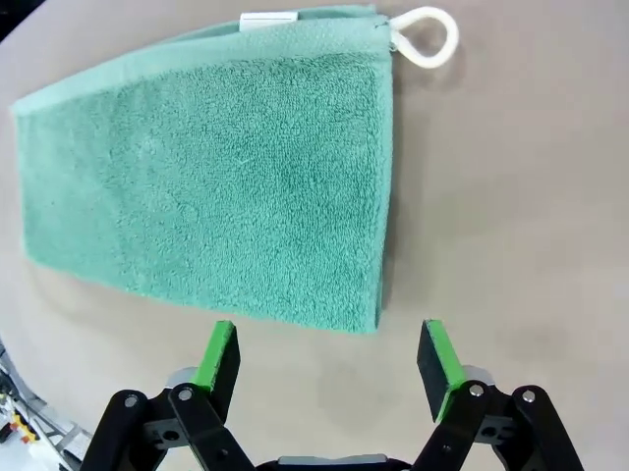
**Question:** Give me the depth of the spot at pixel (x=421, y=193).
**Answer:** 168 mm

**Question:** The spot at pixel (x=506, y=120) is how far from the spot at pixel (x=606, y=314)?
**Answer:** 125 mm

**Question:** Quick one: depth of the spot at pixel (x=163, y=168)?
**Answer:** 210 mm

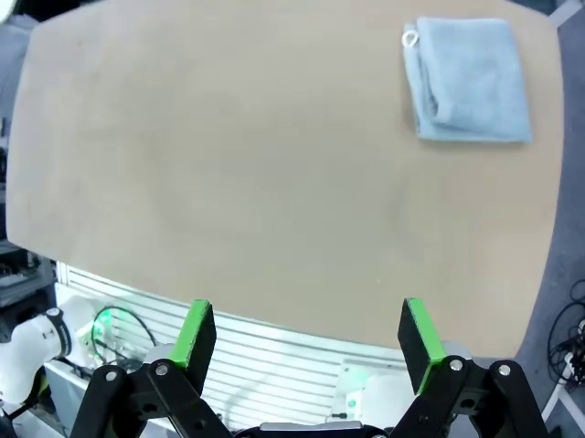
**Question:** Give me the depth of the spot at pixel (x=84, y=200).
**Answer:** 572 mm

**Question:** The spot at pixel (x=77, y=327) is how far from the spot at pixel (x=547, y=382)?
**Answer:** 2069 mm

**Question:** Quick one: depth of the spot at pixel (x=59, y=280)?
**Answer:** 799 mm

